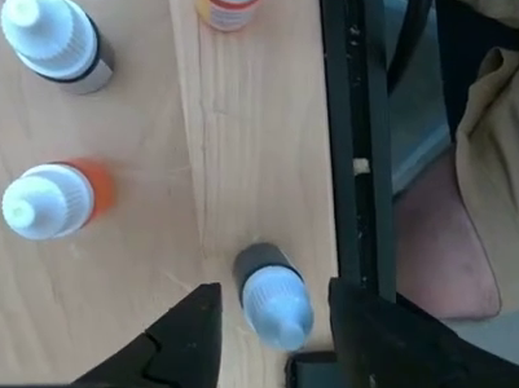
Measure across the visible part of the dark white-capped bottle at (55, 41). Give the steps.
Actual size ≈ 1.7 cm
Edges: (29, 68), (85, 12)
Size in the image = √((85 - 29)² + (68 - 12)²) = 79 px
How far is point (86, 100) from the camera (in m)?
0.12
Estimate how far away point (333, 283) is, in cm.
10.5
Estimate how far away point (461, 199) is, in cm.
38.7
